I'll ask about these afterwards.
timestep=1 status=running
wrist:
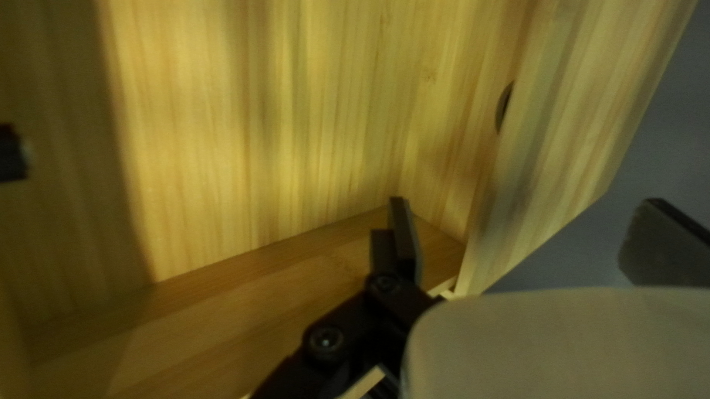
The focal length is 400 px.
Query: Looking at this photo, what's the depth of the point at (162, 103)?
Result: Approx. 12.5 cm
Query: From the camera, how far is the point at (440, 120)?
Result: Approx. 19.3 cm
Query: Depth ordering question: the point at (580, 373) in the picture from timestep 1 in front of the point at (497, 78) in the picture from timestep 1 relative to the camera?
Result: Yep
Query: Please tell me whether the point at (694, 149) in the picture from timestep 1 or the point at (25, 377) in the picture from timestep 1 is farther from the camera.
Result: The point at (694, 149) in the picture from timestep 1
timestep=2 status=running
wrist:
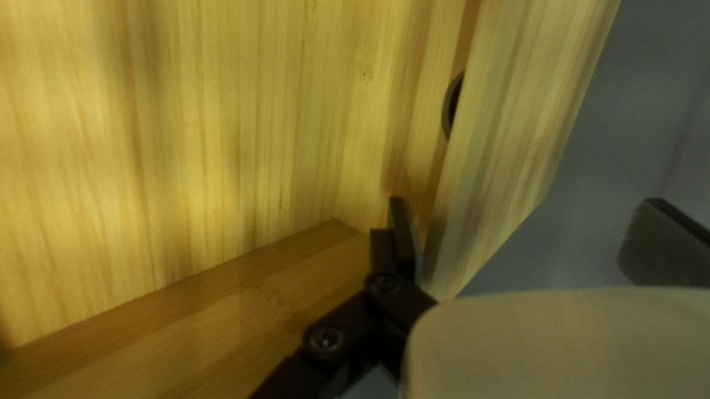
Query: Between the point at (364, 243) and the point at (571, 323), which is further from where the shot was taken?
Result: The point at (364, 243)
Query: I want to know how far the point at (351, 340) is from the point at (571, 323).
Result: Approx. 4.8 cm
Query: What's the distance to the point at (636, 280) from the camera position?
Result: Approx. 14.4 cm
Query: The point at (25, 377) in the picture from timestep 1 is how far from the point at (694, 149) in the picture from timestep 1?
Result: Approx. 45.9 cm
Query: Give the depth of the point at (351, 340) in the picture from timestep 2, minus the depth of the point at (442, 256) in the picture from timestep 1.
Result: -9.0 cm
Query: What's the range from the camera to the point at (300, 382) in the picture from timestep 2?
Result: Approx. 8.8 cm
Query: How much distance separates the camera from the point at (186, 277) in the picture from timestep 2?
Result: Approx. 14.8 cm
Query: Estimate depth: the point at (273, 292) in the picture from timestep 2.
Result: Approx. 14.7 cm
